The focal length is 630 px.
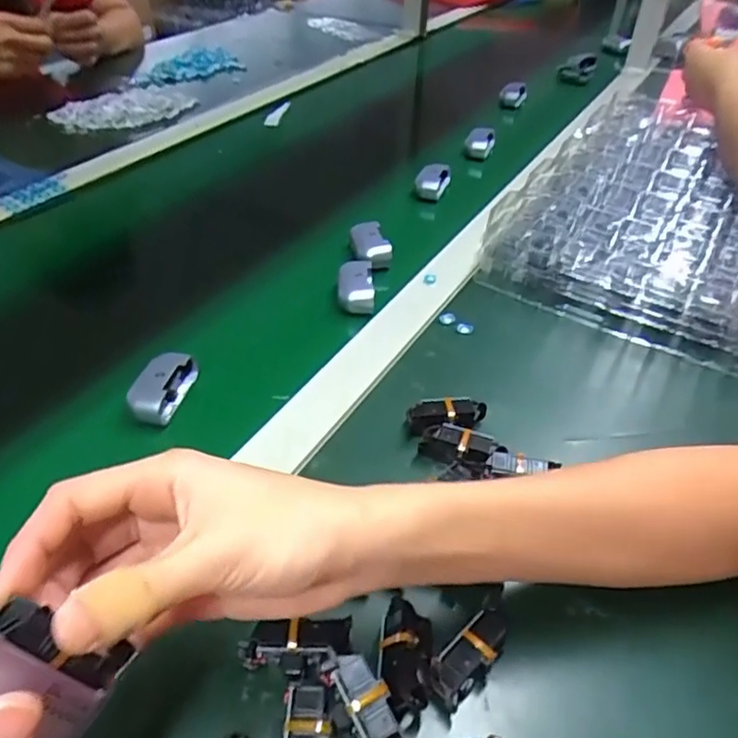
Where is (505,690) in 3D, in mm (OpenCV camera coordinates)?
(67, 156, 307)

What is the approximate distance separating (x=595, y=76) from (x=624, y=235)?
0.743m

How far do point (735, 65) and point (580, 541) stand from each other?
723 mm

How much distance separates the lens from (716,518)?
311 mm

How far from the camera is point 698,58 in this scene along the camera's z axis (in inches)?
30.08

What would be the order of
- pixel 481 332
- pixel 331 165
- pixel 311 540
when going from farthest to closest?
1. pixel 331 165
2. pixel 481 332
3. pixel 311 540

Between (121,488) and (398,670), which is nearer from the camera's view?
(121,488)

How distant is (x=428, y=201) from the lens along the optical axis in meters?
0.712

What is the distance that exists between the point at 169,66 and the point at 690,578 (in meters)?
1.041

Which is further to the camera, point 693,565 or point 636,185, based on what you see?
point 636,185

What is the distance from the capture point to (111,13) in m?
1.135

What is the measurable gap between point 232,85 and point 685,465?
0.965 metres

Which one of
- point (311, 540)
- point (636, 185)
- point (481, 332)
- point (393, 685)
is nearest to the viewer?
point (311, 540)

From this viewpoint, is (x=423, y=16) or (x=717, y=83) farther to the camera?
(x=423, y=16)

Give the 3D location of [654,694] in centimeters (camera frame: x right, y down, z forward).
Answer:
(14.0, 16.0, 31.1)

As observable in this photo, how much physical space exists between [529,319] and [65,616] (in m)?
0.430

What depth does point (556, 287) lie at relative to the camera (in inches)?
21.20

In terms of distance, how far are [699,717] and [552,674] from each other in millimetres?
70

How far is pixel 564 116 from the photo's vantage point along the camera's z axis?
44.49 inches

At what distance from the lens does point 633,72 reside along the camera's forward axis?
3.593ft

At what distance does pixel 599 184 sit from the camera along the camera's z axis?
2.176 ft

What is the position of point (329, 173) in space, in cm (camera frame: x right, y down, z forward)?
(-7.5, -37.2, 120.4)

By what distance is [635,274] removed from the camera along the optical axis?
0.521m
